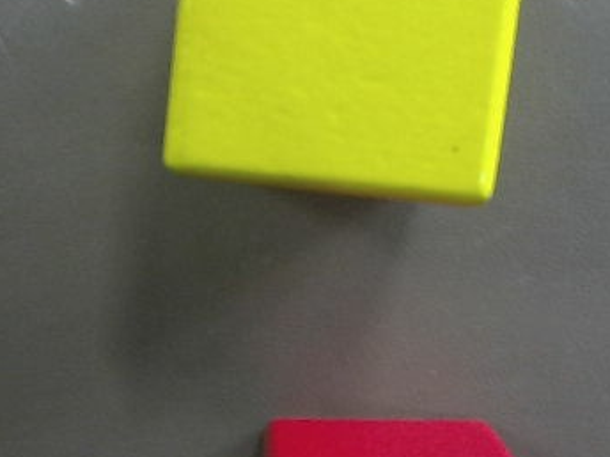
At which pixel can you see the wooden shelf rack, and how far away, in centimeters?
Wooden shelf rack not visible
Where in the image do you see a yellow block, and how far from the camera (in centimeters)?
(346, 20), 12 cm
